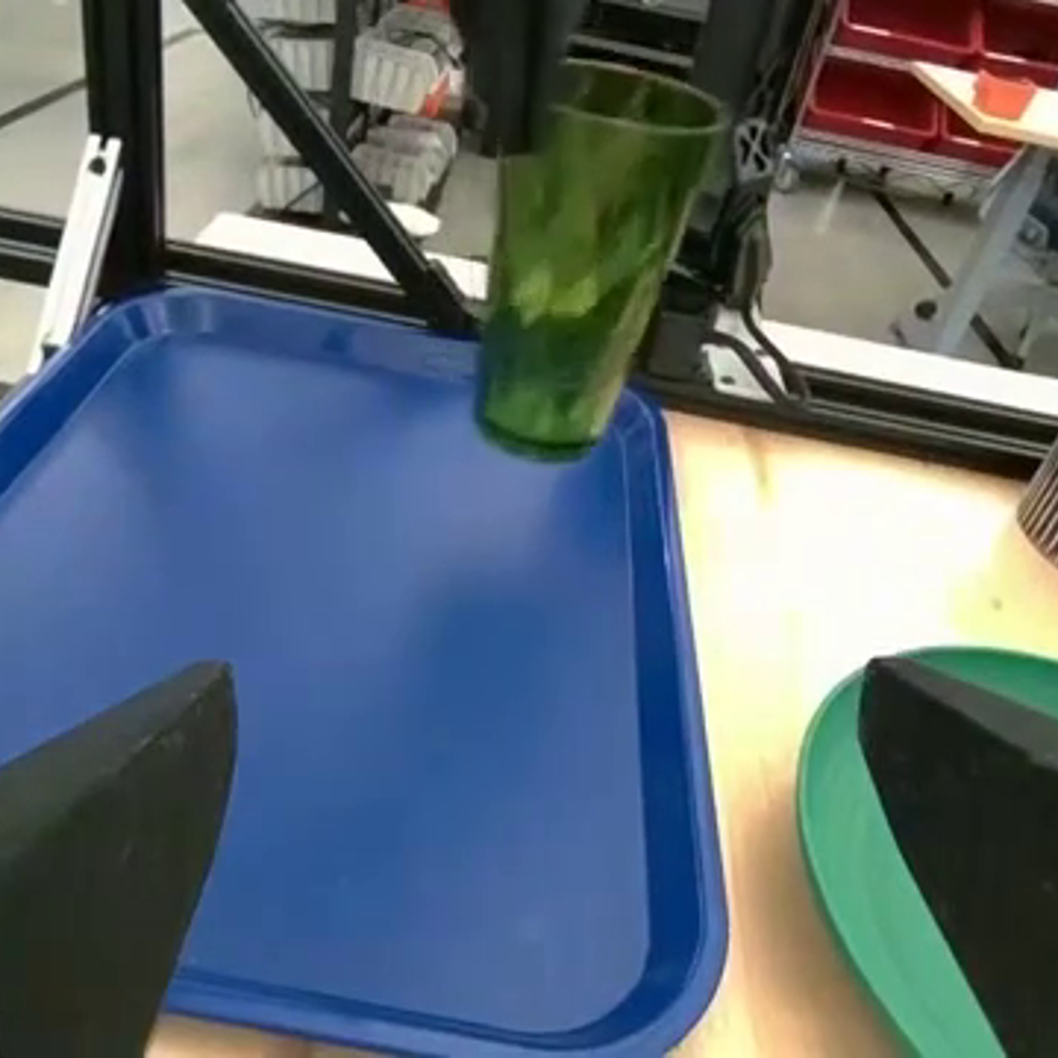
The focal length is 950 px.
Left or right: which way does the cup travel to reach the green plate at (877, 912) in this shot?

Right.

On screen, must the green plate at (877, 912) move down or up to reach the cup?

Up.

Does the cup measure under 10 cm across?

Yes.

